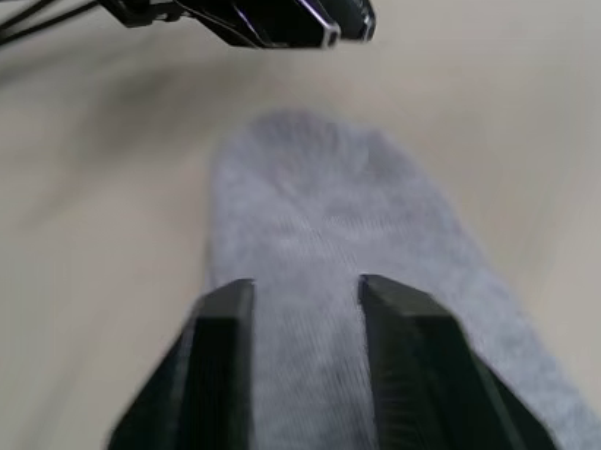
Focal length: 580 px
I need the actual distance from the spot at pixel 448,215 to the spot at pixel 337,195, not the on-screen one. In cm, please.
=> 3.3cm.
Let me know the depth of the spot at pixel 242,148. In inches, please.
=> 7.4in.
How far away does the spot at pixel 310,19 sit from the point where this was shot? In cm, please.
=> 11.9cm.
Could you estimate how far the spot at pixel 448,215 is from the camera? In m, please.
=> 0.170m.
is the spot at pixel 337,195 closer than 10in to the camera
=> Yes.
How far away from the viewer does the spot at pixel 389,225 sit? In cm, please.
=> 16.2cm.
